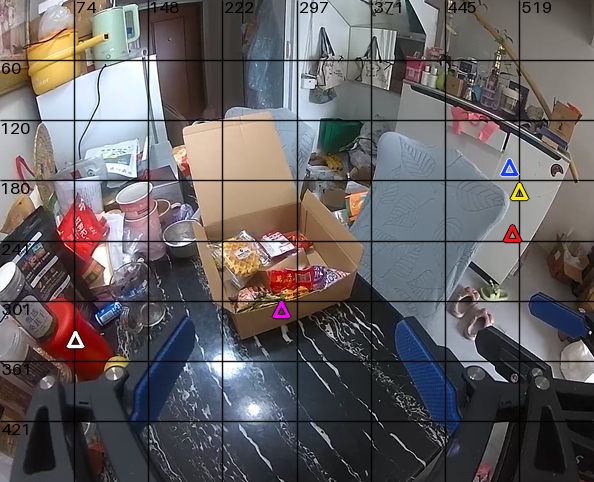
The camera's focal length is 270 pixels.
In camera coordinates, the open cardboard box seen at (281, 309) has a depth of 427 millimeters.
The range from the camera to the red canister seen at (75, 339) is 285 millimeters.
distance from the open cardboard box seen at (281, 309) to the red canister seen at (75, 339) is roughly 345 millimeters
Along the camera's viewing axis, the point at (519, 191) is 1093 millimeters out.
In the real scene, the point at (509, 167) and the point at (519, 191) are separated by 139 millimeters, point to point.
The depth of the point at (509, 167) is 1096 millimeters.
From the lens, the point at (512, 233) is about 1220 millimeters away.
